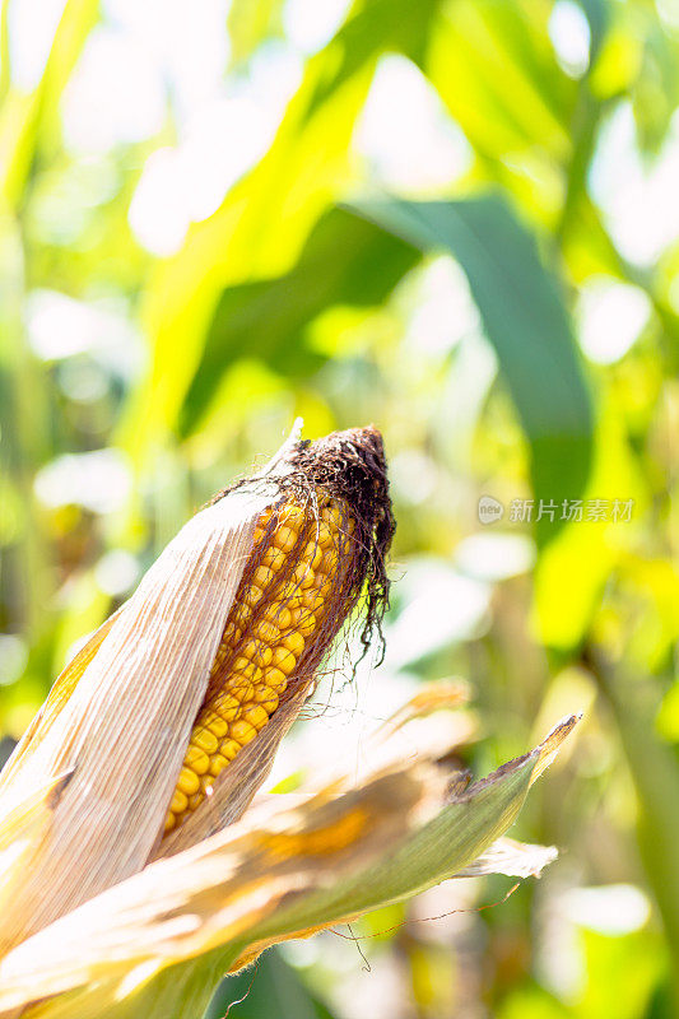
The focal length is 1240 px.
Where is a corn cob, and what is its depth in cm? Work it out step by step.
Pixel: (266, 636)
Opposite edges: (170, 829), (330, 498)
Size in the image = sqrt((330 - 170)**2 + (829 - 498)**2) = 368 px
Real size ~ 13.0 cm
Distance = focal length * real size / size in the image = 1240 * 13.0 / 368 = 43.8 cm
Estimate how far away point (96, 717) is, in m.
0.429
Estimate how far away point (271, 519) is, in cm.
43.7
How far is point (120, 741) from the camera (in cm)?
42.6
